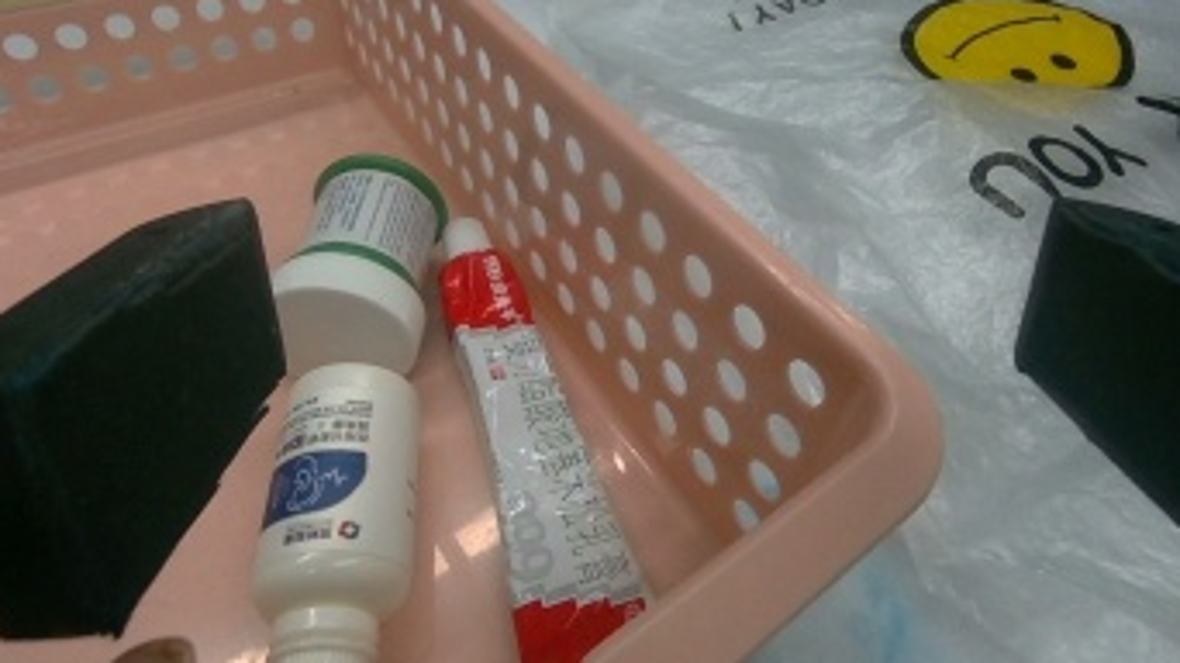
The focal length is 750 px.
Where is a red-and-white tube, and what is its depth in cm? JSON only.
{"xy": [577, 588], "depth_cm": 16.0}
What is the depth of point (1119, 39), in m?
0.364
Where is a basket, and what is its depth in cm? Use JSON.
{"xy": [301, 46], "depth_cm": 29.9}
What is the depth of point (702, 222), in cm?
14.0
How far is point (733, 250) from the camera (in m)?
0.135
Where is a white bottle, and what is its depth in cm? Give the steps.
Position in the image: (332, 557)
Opposite edges: (268, 523), (413, 528)
Span in the image = √((413 − 268)² + (528 − 523)²) = 145 px
True span ≈ 2.8 cm
Distance from the camera = focal length × true span / span in the image = 750 × 2.8 / 145 = 14.5 cm
